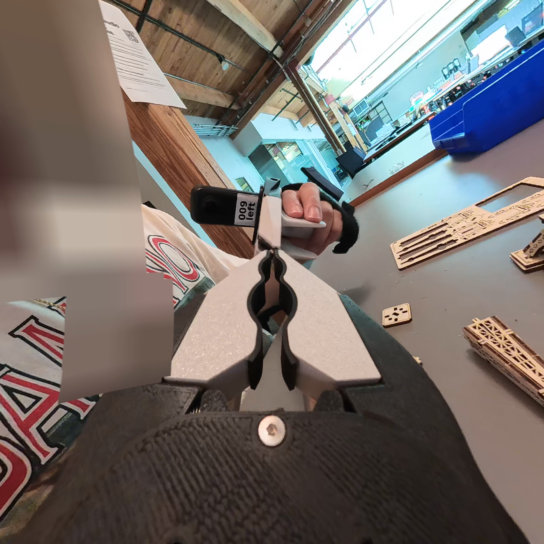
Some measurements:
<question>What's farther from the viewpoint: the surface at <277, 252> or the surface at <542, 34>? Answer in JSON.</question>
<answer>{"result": "surface at <542, 34>"}</answer>
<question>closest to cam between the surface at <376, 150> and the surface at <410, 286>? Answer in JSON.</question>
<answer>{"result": "surface at <410, 286>"}</answer>
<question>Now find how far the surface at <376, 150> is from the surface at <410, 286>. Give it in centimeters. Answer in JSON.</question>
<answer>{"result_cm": 287.6}</answer>
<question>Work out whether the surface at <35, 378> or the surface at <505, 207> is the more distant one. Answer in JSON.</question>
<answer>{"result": "surface at <505, 207>"}</answer>
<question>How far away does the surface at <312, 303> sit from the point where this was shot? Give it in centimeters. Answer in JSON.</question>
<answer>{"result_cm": 9.0}</answer>
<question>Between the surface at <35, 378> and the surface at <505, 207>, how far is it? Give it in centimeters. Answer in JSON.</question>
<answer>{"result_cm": 50.0}</answer>
